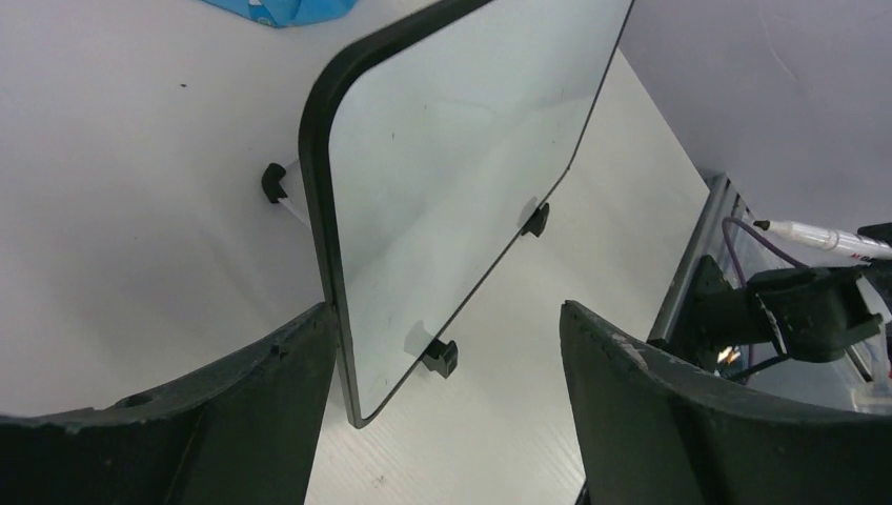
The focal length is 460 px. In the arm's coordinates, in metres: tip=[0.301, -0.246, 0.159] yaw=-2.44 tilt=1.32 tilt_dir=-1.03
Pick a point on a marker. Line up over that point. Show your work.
Marker: at (840, 242)
Going straight down, the gripper lands at: (378, 340)
Error right in the image ~ 0.141 m
Error up in the image ~ 0.032 m
Image right, in the arm's axes = (cos(yaw), sin(yaw)) = (cos(-2.44), sin(-2.44)) = (-0.764, -0.645)
Image up, in the arm's axes = (-sin(yaw), cos(yaw)) = (0.645, -0.764)
Move = error right * image right + error up * image up = 0.141 * (-0.764, -0.645) + 0.032 * (0.645, -0.764) = (-0.087, -0.115) m
New position = tip + move = (0.301, -0.246) + (-0.087, -0.115) = (0.214, -0.361) m
Distance to move = sqrt((-0.087)**2 + (-0.115)**2) = 0.144 m
Lined up before the move (within 0.02 m)? 0.144 >= 0.02, so no
